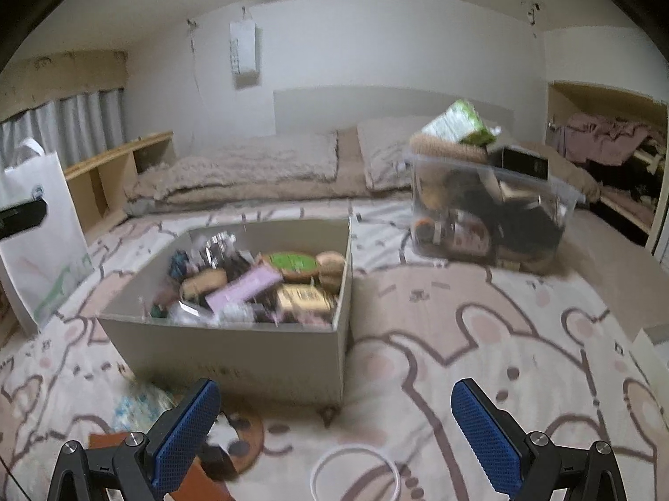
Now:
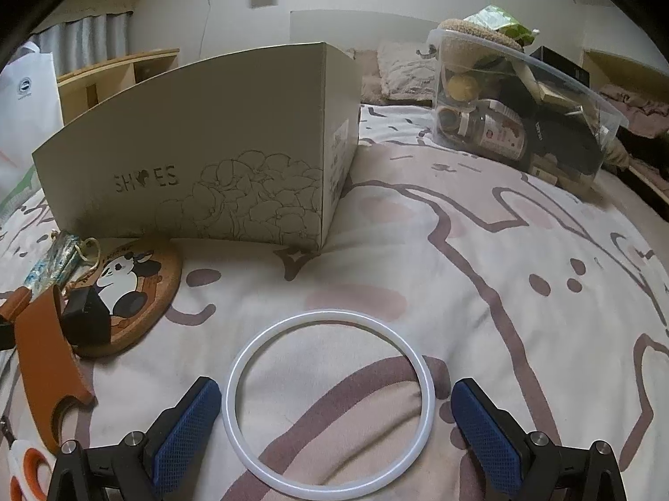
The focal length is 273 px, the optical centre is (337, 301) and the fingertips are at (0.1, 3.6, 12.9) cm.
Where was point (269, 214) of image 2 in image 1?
[311, 394]
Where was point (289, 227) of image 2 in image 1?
[323, 399]
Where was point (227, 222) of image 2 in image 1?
[285, 396]
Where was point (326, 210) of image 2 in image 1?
[342, 386]
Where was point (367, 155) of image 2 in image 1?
[361, 299]
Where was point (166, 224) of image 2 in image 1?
[241, 392]
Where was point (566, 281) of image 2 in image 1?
[496, 394]
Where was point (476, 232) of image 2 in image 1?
[434, 370]
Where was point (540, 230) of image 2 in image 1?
[487, 349]
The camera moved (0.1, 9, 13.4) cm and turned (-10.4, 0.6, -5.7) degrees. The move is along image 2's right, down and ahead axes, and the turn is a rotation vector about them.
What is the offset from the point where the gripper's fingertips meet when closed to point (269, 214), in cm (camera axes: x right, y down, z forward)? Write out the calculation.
In image 1: (311, 394)
Lens distortion: too large to triangulate
Depth by eye ~ 14.4 cm
Right of the camera ~ -3.8 cm
Down from the camera ~ -4.9 cm
Offset = (right, down, depth) - fingertips = (-3.8, -4.9, 14.4) - (0.1, 3.6, 12.9) = (-3.9, -8.5, 1.5) cm
If I closed now, would that point be between the fingertips? no
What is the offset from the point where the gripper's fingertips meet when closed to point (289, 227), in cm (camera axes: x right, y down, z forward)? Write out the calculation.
In image 1: (323, 399)
Lens distortion: too large to triangulate
Depth by eye ~ 14.9 cm
Right of the camera ~ -2.7 cm
Down from the camera ~ -4.2 cm
Offset = (right, down, depth) - fingertips = (-2.7, -4.2, 14.9) - (0.1, 3.6, 12.9) = (-2.8, -7.8, 2.0) cm
If I closed now, would that point be between the fingertips? no
